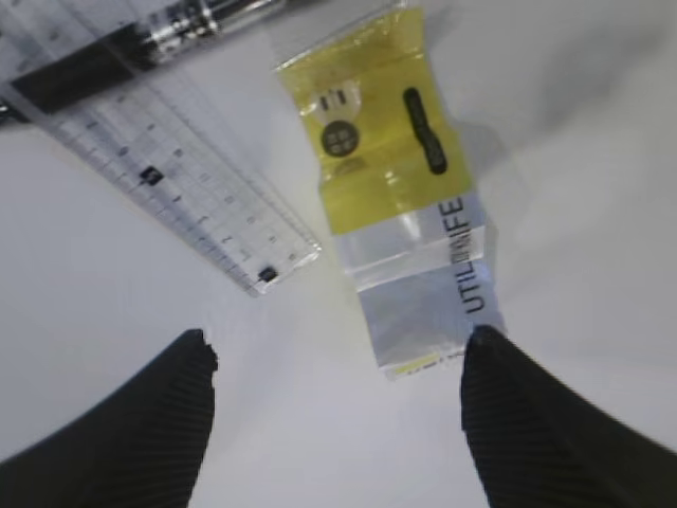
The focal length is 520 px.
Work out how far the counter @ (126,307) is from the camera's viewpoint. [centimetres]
17.5 cm

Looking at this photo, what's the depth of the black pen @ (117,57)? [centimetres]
13.0 cm

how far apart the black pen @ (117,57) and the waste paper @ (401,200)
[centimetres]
8.0 cm

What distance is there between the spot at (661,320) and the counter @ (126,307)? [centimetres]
20.0 cm

